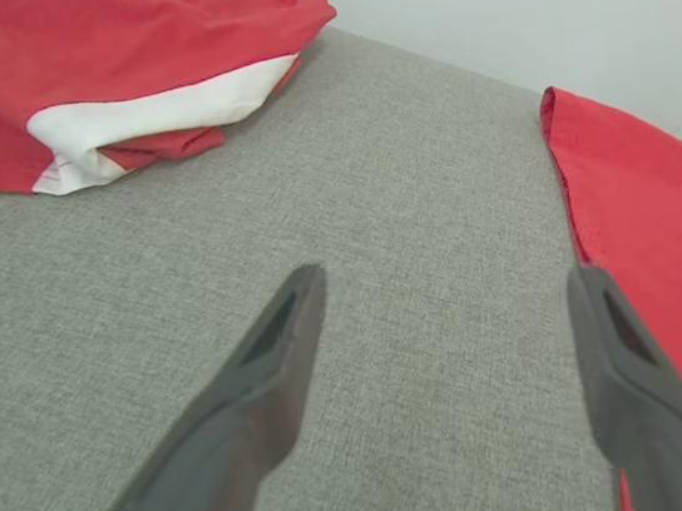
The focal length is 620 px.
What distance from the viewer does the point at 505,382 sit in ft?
0.690

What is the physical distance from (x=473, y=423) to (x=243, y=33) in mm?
212

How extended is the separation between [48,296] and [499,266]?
164 millimetres

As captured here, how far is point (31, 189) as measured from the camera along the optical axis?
0.810 ft

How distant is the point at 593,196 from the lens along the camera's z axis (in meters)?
0.294

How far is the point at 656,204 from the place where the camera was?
11.70 inches

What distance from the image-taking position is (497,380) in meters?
0.210

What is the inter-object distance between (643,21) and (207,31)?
1.379 ft

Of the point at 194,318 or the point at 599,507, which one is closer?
the point at 599,507

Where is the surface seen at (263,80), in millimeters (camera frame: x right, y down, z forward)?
(-36, -82, 291)

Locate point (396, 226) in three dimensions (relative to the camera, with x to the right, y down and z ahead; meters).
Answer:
(0.023, -0.012, 0.258)

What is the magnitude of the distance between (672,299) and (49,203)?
0.827ft

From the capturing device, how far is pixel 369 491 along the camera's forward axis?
0.599 feet

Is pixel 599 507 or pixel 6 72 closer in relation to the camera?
pixel 599 507

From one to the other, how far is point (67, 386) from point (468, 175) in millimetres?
188

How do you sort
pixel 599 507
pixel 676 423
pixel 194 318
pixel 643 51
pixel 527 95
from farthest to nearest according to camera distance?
1. pixel 643 51
2. pixel 527 95
3. pixel 194 318
4. pixel 599 507
5. pixel 676 423

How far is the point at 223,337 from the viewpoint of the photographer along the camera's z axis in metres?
0.211

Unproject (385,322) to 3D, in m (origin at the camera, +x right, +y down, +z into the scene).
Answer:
(0.016, 0.024, 0.222)

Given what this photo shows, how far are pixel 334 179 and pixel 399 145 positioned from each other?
0.048 metres

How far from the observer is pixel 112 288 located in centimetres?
22.1

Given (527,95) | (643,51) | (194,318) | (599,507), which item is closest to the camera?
(599,507)

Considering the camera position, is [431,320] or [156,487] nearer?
[156,487]

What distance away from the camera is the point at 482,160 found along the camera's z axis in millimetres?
306
